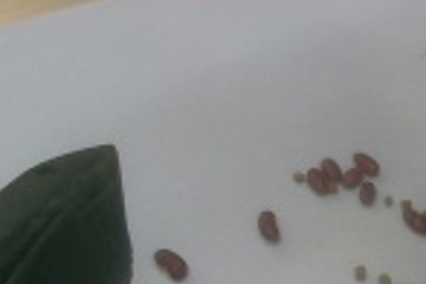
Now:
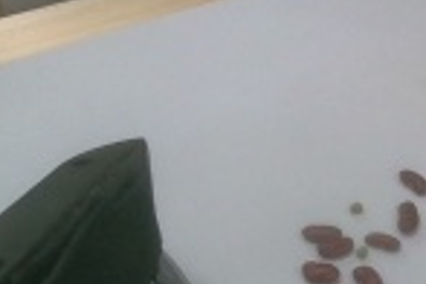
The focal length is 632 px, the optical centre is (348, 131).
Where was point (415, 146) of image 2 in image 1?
[185, 216]
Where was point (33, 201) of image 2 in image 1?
on the gripper
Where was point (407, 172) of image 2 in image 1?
[164, 252]
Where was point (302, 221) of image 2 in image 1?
out of view
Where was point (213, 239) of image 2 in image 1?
out of view
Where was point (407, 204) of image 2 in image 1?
out of view
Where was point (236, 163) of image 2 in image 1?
out of view
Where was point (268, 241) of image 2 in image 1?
out of view
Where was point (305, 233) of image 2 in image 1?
out of view
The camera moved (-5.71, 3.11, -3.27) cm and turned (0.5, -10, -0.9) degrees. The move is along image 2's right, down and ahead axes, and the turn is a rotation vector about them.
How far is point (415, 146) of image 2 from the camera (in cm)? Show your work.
In image 1: (185, 216)
Lens distortion: small
Corrected for the turn = (185, 216) rotated by (-0.5, 10, 0.9) degrees = (297, 217)
Shift in x = 297 - 415 = -118 px
Pixels from centre = 297 - 348 = -51 px
Depth = (focal length · move right - pixels from centre · move ahead) / shift = (632 · (-5.71) - (-51) · (-3.27)) / (-118) = (-3608.72 - 166.77) / (-118) = -3775.49 / (-118) = 32.0 cm
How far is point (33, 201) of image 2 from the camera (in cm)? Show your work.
In image 1: it moves with the camera, so can't triangulate
Depth by eye ≈ 7.6 cm
